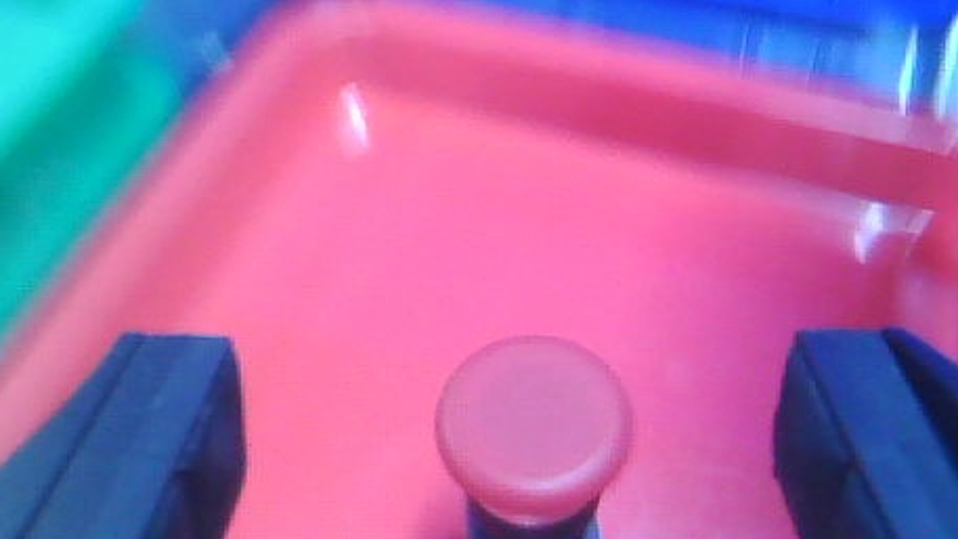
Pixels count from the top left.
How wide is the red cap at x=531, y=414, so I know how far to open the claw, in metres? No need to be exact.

0.04 metres

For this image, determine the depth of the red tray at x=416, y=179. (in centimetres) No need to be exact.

34 centimetres

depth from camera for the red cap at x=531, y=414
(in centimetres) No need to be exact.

20 centimetres

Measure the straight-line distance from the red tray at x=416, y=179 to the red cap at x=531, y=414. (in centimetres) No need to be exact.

16 centimetres

